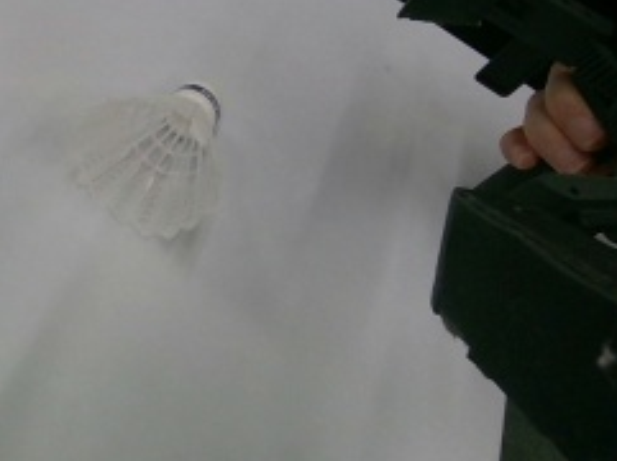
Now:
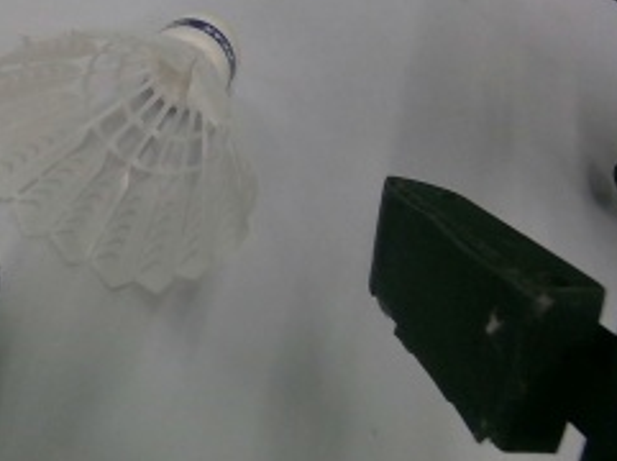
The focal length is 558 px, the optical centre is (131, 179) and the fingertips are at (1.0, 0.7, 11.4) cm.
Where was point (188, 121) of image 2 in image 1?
[190, 145]
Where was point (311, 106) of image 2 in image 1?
[270, 139]
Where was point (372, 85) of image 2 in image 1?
[313, 128]
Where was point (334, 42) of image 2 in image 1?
[290, 98]
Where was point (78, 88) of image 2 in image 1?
[127, 123]
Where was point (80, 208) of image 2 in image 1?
[126, 193]
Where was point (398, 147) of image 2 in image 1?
[327, 169]
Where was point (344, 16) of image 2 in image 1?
[298, 80]
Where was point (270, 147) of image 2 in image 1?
[241, 163]
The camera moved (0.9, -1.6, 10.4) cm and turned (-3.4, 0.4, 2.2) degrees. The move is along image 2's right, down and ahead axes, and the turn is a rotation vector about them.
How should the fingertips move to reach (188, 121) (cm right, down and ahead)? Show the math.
Match in image 1: (190, 145)
Lens distortion: small, but there's too little parallax to triangulate reliably
Estimated depth ≈ 16.8 cm
Right of the camera = (x − centre x) × depth ÷ focal length = (188 − 131) × 16.8 ÷ 558 = 1.7 cm
Down from the camera = (y − centre y) × depth ÷ focal length = (121 − 179) × 16.8 ÷ 558 = -1.7 cm
Offset = (right, down, depth) − fingertips = (1.7, -1.7, 16.8) − (1.0, 0.7, 11.4) = (0.7, -2.4, 5.4) cm
Between the fingers? no
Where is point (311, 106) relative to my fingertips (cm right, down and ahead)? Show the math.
Match in image 1: (270, 139)
Lens distortion: small
With the camera's turn undone = (270, 139) rotated by (3.4, -0.4, -2.2) degrees = (264, 100)
Shift in x = 264 − 311 = -47 px
Pixels from centre = 264 − 131 = 133 px
Depth = (focal length × move right − pixels from centre × move ahead) ÷ shift = (558 × 0.9 − 133 × 10.4) ÷ (-47) = (502.2 − 1383.2) ÷ (-47) = -881 ÷ (-47) = 18.7 cm
Right of the camera = (x − centre x) × depth ÷ focal length = (311 − 131) × 18.7 ÷ 558 = 6.0 cm
Down from the camera = (y − centre y) × depth ÷ focal length = (106 − 179) × 18.7 ÷ 558 = -2.4 cm
Offset = (right, down, depth) − fingertips = (6.0, -2.4, 18.7) − (1.0, 0.7, 11.4) = (5.0, -3.1, 7.3) cm
Between the fingers? no
